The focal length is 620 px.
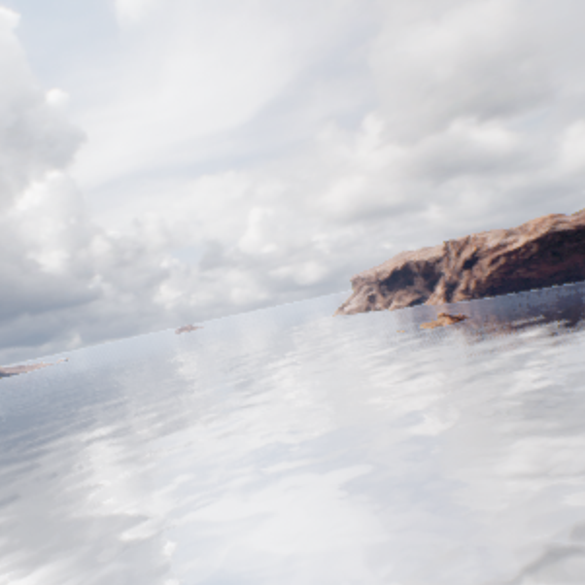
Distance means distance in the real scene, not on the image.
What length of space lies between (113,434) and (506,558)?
54.1 metres

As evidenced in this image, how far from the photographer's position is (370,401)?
6232cm

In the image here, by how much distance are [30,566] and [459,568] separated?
23.6m

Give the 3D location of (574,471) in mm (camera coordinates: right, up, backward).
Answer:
(14561, -9767, -34684)

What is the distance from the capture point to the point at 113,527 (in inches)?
1465

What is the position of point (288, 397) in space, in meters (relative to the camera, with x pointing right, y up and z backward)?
(-0.82, -12.82, -73.10)

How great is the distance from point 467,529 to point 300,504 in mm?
10373

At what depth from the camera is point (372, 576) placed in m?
25.9

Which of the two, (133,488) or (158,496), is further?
(133,488)

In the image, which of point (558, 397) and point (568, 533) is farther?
point (558, 397)

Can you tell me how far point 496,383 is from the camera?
196 ft

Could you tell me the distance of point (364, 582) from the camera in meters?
25.5

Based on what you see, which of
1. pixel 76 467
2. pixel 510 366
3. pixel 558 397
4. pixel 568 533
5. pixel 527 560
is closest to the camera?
pixel 527 560

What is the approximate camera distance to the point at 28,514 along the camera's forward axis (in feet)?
143

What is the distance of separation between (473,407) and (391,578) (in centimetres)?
2899

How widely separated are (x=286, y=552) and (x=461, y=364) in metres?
47.7

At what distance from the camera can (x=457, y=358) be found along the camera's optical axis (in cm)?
7789

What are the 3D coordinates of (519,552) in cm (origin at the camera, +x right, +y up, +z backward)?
(915, -1089, -2617)

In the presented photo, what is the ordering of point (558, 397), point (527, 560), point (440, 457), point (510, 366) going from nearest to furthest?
point (527, 560), point (440, 457), point (558, 397), point (510, 366)

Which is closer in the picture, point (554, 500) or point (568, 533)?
point (568, 533)

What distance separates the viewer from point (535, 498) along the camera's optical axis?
31714mm

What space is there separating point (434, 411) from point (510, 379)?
10656 millimetres

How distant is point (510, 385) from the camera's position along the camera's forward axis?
58.0 metres
